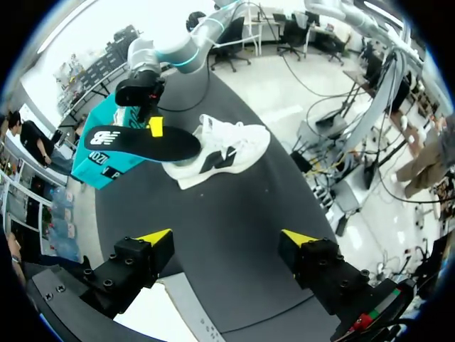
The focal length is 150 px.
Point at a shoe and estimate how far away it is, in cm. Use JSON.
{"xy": [232, 147], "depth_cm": 35.5}
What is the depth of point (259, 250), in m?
0.314
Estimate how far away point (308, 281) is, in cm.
5.8
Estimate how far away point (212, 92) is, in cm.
57.5
